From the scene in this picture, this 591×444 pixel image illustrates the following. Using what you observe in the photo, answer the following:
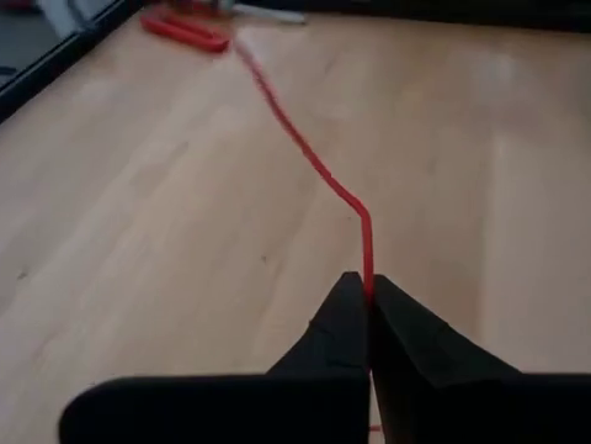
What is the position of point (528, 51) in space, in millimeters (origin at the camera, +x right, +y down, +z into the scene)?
(242, -177, 391)

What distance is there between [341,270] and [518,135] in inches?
7.75

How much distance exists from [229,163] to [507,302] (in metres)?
0.239

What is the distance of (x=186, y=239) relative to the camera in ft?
0.986

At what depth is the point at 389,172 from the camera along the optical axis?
31.3cm

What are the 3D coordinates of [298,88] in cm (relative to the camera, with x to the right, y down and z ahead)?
(0.4, -13.4, 40.1)

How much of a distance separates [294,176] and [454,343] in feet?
0.875

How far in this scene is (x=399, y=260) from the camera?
26.2 cm

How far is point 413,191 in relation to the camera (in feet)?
0.974

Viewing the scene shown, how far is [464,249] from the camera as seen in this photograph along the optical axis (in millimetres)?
259

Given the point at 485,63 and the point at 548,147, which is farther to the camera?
the point at 485,63

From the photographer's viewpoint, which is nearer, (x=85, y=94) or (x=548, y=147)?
(x=548, y=147)

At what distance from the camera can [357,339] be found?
6.8 cm

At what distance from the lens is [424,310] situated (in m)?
0.080

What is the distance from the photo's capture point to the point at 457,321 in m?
0.230

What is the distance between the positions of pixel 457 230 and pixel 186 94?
30.2cm

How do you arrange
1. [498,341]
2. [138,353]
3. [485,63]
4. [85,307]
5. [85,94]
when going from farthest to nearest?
[85,94]
[485,63]
[85,307]
[138,353]
[498,341]

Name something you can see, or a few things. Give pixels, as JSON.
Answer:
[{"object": "single red strand", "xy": [366, 283]}, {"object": "loose strand", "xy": [310, 156]}]
